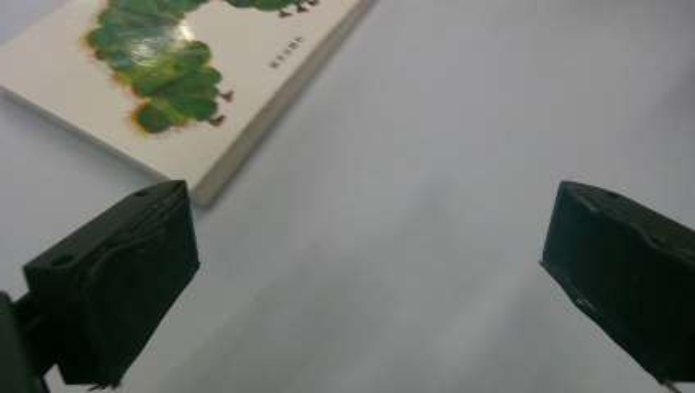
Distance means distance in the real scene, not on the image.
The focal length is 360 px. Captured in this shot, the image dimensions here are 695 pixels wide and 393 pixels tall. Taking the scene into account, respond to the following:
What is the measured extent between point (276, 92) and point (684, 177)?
0.191 metres

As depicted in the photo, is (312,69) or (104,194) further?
(312,69)

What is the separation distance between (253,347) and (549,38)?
0.220m

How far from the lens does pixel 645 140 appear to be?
17.1cm

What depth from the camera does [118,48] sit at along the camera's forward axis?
0.169 metres

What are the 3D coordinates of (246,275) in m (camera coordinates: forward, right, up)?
(0.140, -0.040, -0.031)

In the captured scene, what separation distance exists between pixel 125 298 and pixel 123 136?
110 mm

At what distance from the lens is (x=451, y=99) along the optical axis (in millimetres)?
179

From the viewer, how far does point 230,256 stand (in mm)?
143

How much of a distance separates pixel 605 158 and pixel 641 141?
0.075 feet

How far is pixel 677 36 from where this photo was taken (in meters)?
0.203

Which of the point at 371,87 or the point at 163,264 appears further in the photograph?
the point at 371,87

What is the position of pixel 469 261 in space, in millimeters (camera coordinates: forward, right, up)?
(144, 49, -26)

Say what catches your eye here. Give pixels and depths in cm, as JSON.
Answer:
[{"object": "book", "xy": [164, 81], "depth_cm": 16.1}]

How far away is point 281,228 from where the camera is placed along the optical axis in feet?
0.486

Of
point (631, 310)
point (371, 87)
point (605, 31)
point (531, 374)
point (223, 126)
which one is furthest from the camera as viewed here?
point (605, 31)

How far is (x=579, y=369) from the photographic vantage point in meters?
0.127

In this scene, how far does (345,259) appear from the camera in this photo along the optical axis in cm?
14.3
